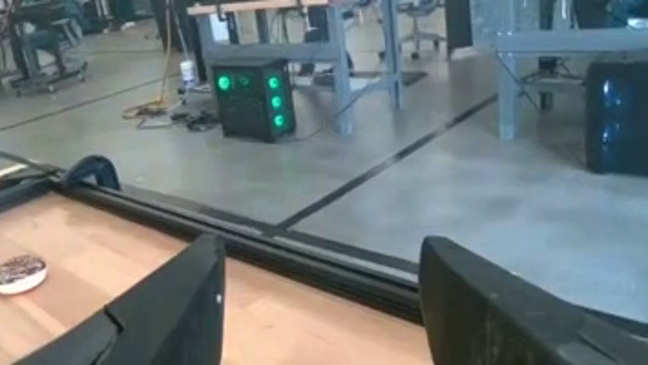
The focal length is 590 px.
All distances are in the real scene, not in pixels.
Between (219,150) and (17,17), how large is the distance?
2612mm

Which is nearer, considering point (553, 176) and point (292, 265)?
point (292, 265)

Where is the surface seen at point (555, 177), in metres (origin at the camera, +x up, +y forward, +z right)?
(0.023, 2.793, 1.039)

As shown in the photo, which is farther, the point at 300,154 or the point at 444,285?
the point at 300,154

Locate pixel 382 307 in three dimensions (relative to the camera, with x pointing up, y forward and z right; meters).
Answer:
(-0.089, 0.430, 0.040)

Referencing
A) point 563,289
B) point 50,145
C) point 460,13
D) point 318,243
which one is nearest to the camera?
point 563,289

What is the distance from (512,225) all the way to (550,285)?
1.418 feet

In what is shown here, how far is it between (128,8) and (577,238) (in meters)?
4.241

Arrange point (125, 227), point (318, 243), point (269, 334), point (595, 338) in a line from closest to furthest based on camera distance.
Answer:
point (595, 338) < point (269, 334) < point (125, 227) < point (318, 243)

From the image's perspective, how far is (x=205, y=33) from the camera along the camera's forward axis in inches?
157.00

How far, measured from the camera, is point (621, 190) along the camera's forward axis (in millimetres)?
2603

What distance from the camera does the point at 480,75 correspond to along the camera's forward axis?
4.632 metres

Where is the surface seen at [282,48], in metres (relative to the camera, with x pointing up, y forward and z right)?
(0.884, 3.870, -0.285)

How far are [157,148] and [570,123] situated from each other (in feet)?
8.280

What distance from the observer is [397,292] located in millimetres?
424

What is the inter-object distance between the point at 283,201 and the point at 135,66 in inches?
118.24

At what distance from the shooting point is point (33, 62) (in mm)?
4995

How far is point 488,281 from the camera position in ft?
0.285

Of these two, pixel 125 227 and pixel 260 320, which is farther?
pixel 125 227

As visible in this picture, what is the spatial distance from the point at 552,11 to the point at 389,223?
5.028ft

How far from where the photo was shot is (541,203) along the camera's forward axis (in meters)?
2.576

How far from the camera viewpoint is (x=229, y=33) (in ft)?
13.541

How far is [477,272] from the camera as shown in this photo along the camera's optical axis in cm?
9.1
